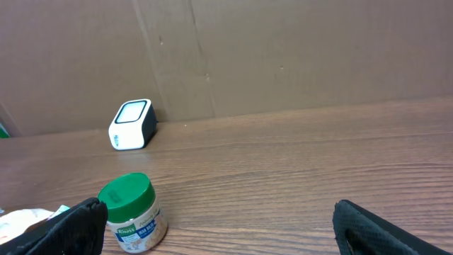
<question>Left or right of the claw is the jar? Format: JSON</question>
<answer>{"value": "left"}</answer>
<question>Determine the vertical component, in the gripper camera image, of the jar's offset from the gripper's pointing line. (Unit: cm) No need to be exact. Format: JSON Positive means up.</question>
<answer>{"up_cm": -15}</answer>
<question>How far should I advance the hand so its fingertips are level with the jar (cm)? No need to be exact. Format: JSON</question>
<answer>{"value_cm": 13}</answer>
